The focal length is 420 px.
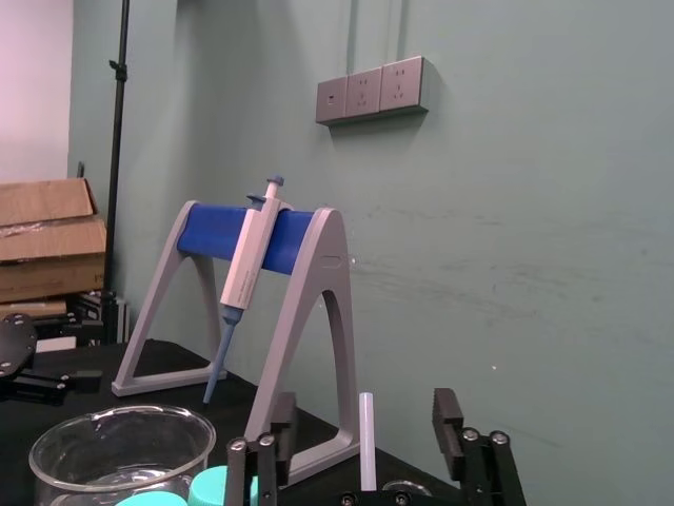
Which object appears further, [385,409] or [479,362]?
[385,409]

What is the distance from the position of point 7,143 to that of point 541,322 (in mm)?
2614

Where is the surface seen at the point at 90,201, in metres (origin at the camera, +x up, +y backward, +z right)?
(0.236, -1.678, -1.024)

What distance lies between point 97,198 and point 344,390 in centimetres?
198.5

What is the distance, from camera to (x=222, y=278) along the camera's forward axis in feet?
4.01

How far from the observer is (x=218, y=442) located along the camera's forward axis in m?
0.47

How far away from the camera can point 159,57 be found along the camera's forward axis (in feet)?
4.96

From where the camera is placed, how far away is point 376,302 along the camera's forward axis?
0.83 metres

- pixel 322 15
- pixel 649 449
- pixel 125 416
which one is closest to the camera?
pixel 125 416

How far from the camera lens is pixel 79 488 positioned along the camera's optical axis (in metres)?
0.19

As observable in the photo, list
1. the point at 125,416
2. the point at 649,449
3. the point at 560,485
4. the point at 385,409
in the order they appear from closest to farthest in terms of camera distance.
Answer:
the point at 125,416
the point at 649,449
the point at 560,485
the point at 385,409

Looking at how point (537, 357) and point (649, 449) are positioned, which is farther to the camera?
point (537, 357)

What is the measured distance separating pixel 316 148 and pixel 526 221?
19.85 inches

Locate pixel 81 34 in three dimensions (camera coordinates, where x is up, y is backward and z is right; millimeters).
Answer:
(1182, -2154, -1360)

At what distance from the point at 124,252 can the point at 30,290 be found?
14.33 inches

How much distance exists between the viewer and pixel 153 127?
5.057 ft

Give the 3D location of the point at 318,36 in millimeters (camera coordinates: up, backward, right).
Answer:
(514, -949, -52)

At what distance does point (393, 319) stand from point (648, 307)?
40.4cm

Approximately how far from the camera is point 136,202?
5.355 feet

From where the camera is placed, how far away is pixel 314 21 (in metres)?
0.96

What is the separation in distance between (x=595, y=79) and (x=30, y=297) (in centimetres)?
191.6

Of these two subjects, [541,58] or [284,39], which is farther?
[284,39]

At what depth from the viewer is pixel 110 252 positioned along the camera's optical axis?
1117 millimetres
